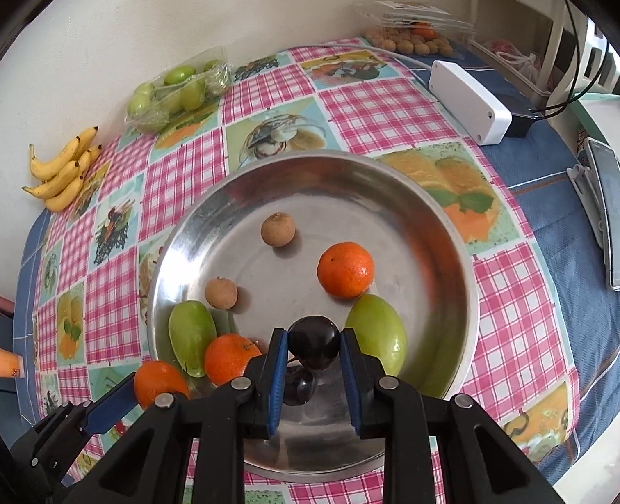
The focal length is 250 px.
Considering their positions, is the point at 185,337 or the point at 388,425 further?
the point at 185,337

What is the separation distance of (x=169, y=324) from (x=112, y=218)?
228 millimetres

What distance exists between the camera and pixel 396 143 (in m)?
0.217

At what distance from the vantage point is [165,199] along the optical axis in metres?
0.253

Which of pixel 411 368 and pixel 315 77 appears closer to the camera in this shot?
pixel 411 368

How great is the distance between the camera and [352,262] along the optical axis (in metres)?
0.149

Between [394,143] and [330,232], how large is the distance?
0.376 feet

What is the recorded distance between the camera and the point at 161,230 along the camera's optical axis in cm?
23.5

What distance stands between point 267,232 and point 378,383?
133 mm

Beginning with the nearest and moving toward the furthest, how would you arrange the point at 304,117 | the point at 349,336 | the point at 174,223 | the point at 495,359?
the point at 349,336 → the point at 495,359 → the point at 174,223 → the point at 304,117

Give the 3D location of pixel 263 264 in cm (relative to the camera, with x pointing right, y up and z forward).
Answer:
(-3.6, -1.0, 19.6)

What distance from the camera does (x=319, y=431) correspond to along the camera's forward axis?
0.139m

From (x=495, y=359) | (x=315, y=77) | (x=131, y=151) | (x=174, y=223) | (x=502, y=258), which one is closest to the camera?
(x=495, y=359)

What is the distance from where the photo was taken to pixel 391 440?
52 millimetres

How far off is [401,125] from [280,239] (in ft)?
0.576

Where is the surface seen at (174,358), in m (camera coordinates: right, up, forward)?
(-0.105, -0.079, 0.161)

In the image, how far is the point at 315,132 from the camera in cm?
24.1

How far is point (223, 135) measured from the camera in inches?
10.63

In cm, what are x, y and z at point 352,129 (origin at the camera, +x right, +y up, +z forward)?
(4.4, 12.7, 23.5)

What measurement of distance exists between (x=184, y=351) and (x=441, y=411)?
15.9cm

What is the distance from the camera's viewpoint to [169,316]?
17.4 centimetres

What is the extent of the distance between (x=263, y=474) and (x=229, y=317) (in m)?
0.120
